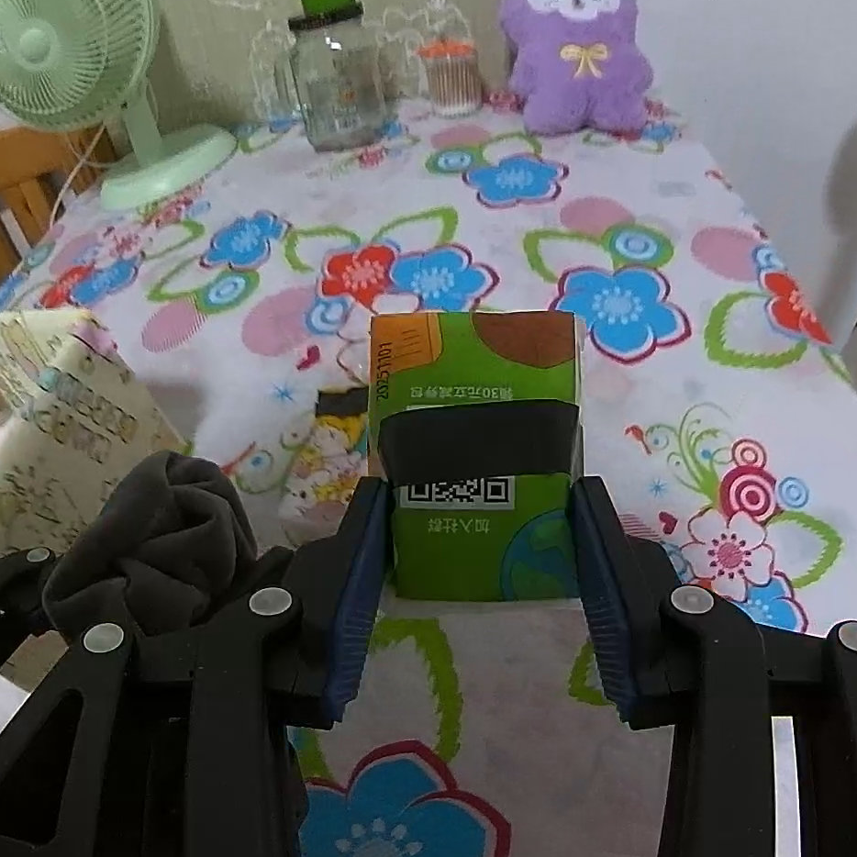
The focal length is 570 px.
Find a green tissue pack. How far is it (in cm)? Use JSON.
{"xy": [485, 535], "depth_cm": 11.0}
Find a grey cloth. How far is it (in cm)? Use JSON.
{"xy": [164, 548], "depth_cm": 9.4}
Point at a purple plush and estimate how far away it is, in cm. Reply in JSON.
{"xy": [567, 14], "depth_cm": 45.6}
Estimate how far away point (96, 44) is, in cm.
35.3
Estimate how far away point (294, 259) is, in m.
0.382
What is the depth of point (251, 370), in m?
0.308
